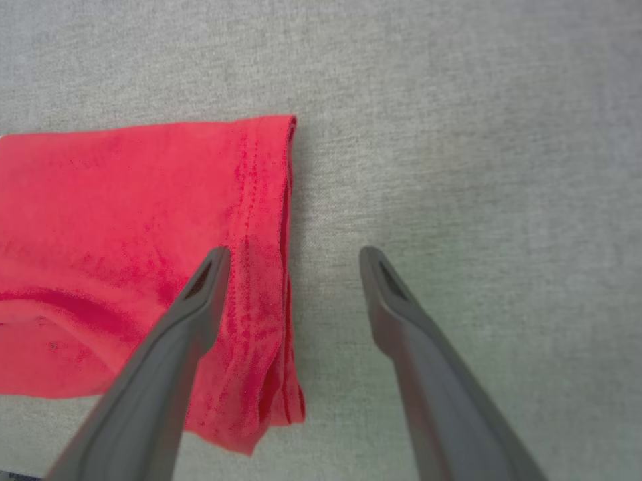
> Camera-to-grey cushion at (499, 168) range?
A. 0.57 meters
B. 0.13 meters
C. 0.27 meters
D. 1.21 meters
B
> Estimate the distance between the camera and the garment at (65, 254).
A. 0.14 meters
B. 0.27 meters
A
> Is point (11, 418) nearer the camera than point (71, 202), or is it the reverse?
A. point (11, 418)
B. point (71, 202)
B
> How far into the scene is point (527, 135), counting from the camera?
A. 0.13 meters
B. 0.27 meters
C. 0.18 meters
A
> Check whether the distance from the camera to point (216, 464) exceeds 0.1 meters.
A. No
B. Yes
B
